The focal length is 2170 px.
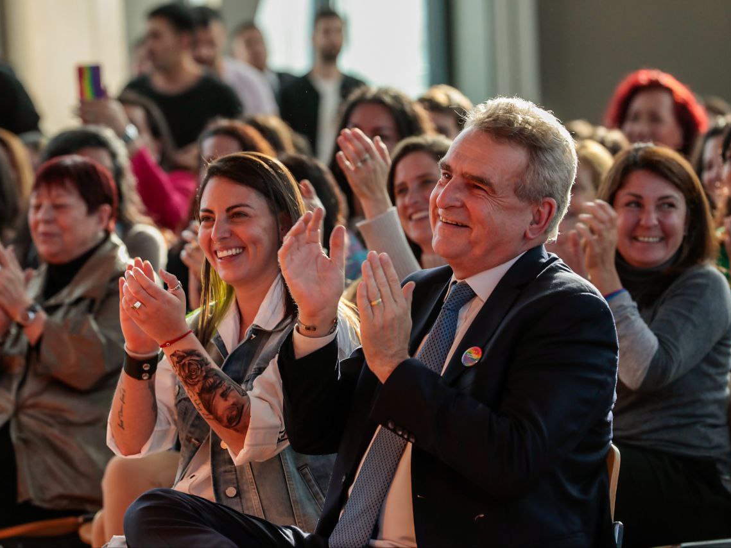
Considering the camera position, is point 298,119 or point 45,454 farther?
point 298,119

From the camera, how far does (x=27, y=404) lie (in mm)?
6608

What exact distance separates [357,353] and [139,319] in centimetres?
44

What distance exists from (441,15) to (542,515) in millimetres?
13926

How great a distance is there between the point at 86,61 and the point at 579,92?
3654 mm

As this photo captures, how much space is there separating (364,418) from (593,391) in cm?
58

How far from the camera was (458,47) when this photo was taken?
56.0ft

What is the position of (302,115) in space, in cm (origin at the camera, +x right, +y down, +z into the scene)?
(-34, -87, 1188)

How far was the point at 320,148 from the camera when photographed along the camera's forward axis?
11796 mm

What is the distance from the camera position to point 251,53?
47.1 feet

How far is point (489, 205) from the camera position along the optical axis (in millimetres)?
3802

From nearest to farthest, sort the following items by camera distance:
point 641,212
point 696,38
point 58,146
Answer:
point 641,212
point 58,146
point 696,38

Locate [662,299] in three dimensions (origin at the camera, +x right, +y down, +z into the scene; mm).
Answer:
(767, 67, 5621)

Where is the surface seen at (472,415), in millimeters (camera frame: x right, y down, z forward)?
(170, 224, 3435)

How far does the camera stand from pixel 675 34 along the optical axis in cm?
1489

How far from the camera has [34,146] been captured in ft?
35.6

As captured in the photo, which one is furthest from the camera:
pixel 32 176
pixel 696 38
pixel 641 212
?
pixel 696 38

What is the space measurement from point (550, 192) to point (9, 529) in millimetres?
3079

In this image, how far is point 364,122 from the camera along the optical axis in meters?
7.81

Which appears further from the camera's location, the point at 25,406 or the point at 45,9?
the point at 45,9

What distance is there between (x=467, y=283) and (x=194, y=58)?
981 cm

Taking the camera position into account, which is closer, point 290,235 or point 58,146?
point 290,235

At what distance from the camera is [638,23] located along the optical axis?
588 inches
